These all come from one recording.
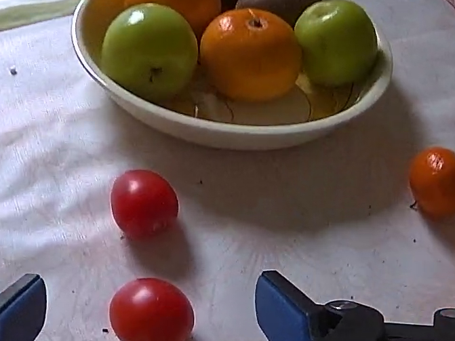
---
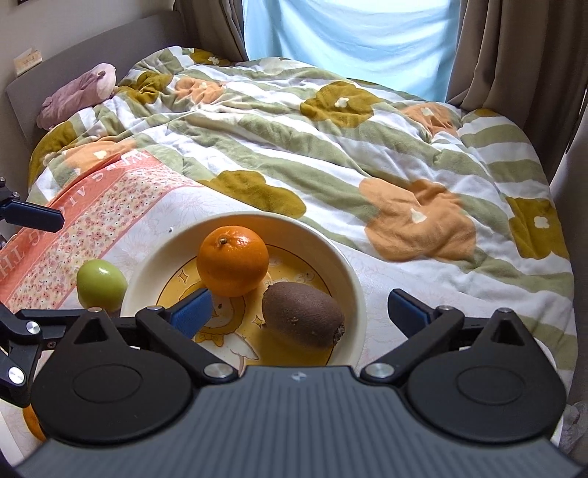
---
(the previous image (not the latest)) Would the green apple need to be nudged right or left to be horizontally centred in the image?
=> Right.
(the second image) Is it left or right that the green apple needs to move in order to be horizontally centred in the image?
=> Right.
